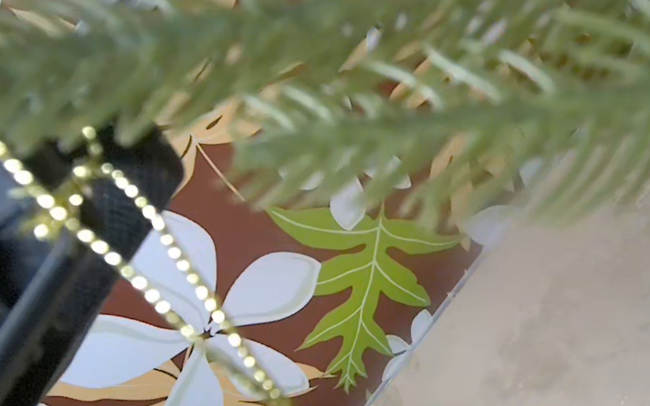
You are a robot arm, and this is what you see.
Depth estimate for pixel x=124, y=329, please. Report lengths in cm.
54.7
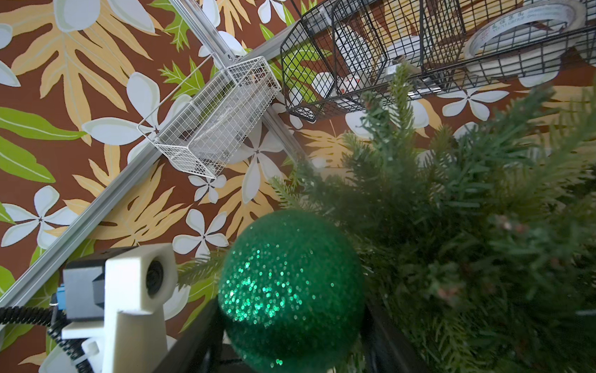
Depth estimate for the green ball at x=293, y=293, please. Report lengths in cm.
7.8
